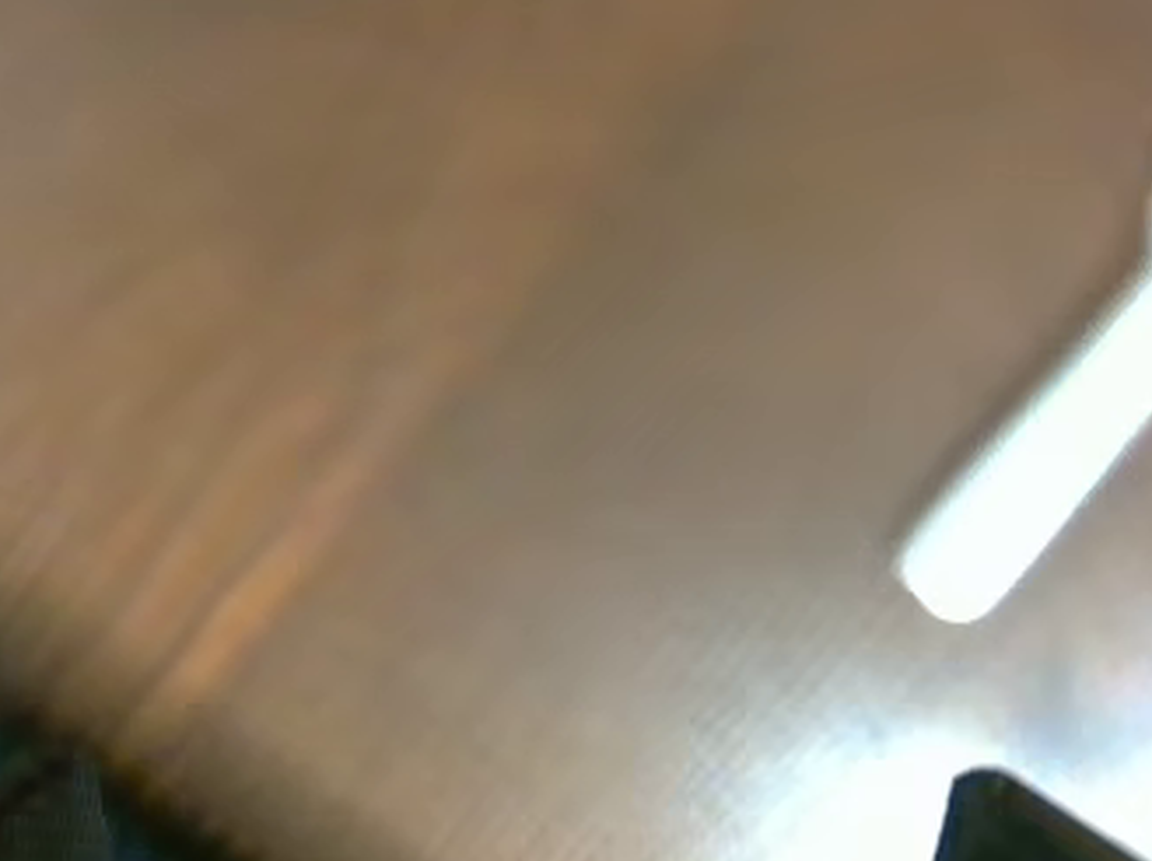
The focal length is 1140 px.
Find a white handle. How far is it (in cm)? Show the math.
Pixel: (999, 512)
Edges: (1019, 414), (1099, 482)
Size in pixels = √((1099 - 1019)² + (482 - 414)²) = 105 px
Real size ≈ 2.8 cm
Distance from the camera = focal length × real size / size in pixels = 1140 × 2.8 / 105 = 30.4 cm
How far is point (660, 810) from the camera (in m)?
0.341
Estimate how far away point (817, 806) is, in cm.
33.1
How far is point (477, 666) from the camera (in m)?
0.347
